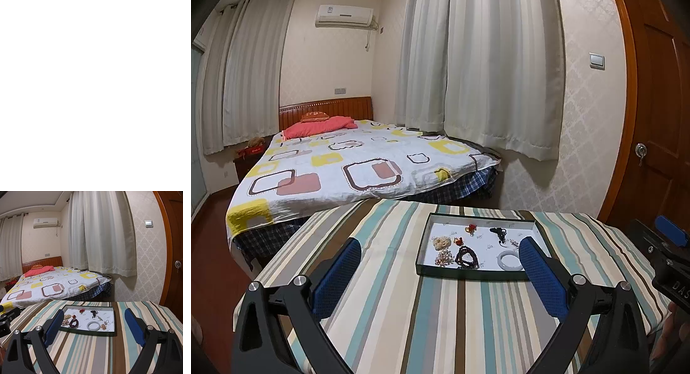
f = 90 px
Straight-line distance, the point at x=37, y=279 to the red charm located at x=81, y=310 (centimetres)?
Approximately 121.1 centimetres.
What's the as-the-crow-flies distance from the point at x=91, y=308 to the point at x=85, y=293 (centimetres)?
Approximately 51.6 centimetres.
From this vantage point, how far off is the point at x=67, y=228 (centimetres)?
Approximately 212.8 centimetres.
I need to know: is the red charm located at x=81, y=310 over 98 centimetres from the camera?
No.
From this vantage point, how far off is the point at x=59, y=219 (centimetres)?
Approximately 240.8 centimetres.
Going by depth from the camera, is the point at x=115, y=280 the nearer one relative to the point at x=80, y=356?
No.
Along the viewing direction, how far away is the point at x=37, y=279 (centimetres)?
Approximately 132.7 centimetres.
